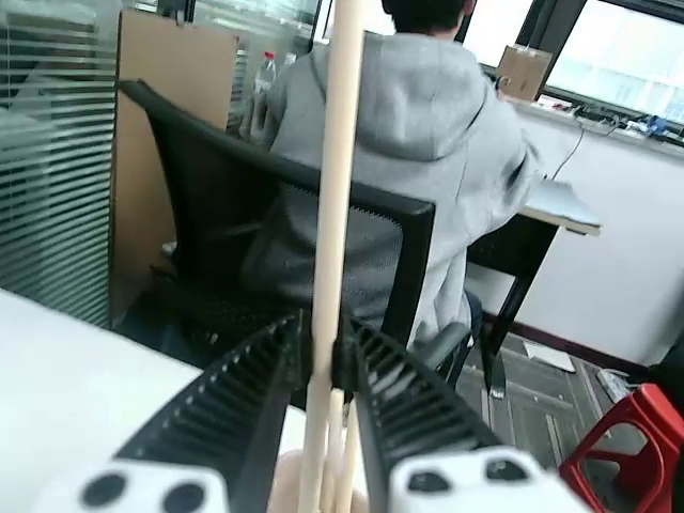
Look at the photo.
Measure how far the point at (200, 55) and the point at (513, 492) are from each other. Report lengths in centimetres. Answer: roughly 114.3 cm
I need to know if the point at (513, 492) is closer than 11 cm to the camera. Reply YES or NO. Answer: YES
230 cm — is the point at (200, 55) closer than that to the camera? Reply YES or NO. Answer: YES
